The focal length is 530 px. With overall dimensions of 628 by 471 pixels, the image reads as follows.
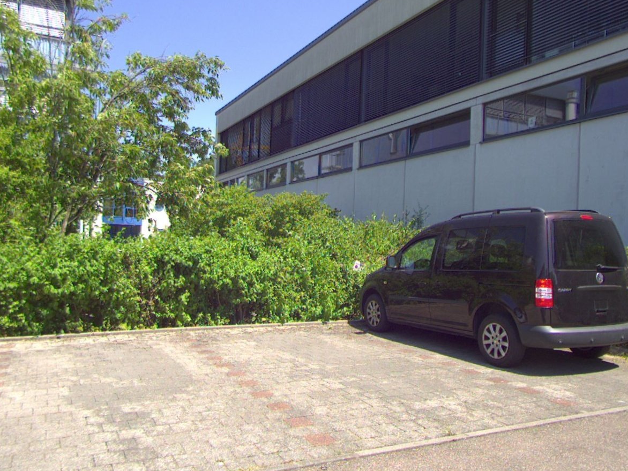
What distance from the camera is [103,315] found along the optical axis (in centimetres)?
802

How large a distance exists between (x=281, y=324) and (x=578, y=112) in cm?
744

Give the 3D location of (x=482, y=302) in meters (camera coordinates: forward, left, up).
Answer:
(6.86, -2.13, -0.82)

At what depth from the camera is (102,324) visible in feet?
26.5

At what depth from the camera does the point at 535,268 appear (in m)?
6.13

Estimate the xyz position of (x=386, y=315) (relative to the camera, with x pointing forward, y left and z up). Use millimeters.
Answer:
(8568, -1159, -1232)

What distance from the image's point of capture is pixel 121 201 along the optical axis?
443 inches

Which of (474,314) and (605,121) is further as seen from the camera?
(605,121)

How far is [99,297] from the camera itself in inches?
314

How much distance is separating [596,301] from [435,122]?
10.1 meters

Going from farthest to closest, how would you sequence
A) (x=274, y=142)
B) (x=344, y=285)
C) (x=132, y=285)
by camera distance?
1. (x=274, y=142)
2. (x=344, y=285)
3. (x=132, y=285)

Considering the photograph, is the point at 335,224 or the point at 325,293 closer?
the point at 325,293

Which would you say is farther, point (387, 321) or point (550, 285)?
point (387, 321)

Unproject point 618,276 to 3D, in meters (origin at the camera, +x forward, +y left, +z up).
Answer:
(6.44, -3.57, -0.47)

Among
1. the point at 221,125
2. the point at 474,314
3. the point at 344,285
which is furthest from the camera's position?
the point at 221,125

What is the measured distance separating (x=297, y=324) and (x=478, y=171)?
22.8 ft

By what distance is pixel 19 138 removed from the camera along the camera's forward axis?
880 cm

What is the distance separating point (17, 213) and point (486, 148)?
1039 cm

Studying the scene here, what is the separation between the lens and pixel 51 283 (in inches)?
296

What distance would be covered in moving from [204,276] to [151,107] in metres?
4.94

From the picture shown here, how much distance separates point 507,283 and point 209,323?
4.71m

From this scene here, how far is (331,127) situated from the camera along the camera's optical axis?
67.7 ft

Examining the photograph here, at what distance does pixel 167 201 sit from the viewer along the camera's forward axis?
10998 millimetres
